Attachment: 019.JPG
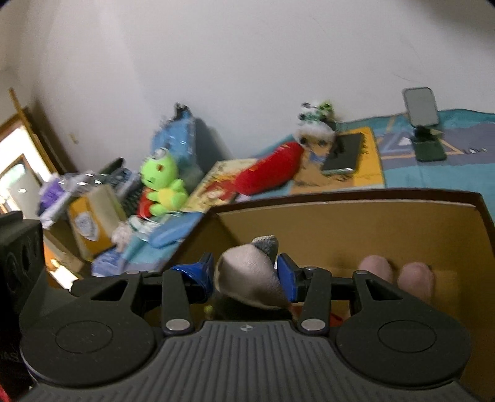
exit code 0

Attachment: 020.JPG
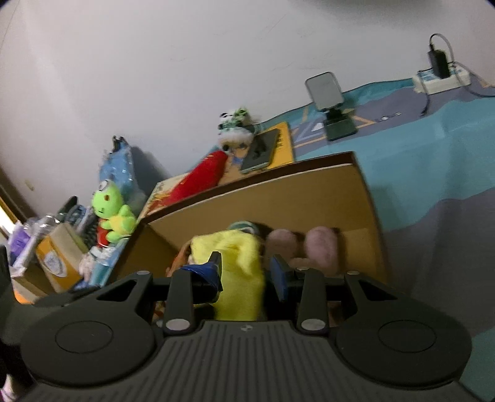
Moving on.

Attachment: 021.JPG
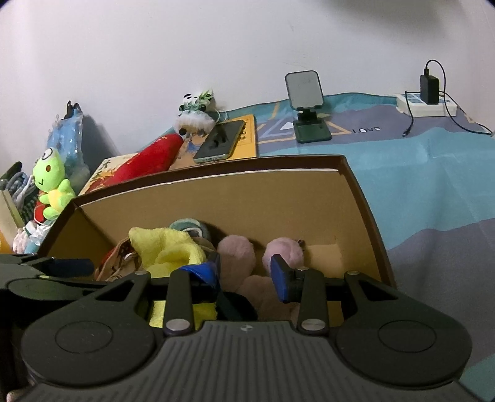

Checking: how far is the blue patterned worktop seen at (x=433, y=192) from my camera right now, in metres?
approx. 0.238 m
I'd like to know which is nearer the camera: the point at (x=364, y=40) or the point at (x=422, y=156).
the point at (x=422, y=156)
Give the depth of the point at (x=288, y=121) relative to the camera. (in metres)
approx. 0.507 m
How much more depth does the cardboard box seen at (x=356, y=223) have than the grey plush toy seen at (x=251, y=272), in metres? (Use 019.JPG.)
approx. 0.100 m
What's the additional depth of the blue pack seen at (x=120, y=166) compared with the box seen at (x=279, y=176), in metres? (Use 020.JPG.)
approx. 0.410 m
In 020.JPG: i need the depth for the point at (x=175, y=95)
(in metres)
approx. 0.593 m
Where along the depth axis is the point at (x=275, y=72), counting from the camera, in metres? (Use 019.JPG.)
approx. 0.518 m
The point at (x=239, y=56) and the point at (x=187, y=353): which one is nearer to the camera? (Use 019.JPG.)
the point at (x=187, y=353)
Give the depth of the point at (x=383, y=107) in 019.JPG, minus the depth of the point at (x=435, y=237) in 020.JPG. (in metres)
0.272 m
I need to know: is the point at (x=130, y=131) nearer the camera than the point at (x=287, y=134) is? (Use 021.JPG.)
no
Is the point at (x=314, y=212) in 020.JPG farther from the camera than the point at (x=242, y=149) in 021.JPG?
no
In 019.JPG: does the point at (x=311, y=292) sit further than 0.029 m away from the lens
yes
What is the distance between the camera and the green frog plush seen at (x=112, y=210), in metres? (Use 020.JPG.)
approx. 0.586 m
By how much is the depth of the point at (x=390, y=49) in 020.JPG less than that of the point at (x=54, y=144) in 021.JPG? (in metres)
0.123 m
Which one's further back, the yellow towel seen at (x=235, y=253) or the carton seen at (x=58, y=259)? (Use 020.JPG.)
the carton
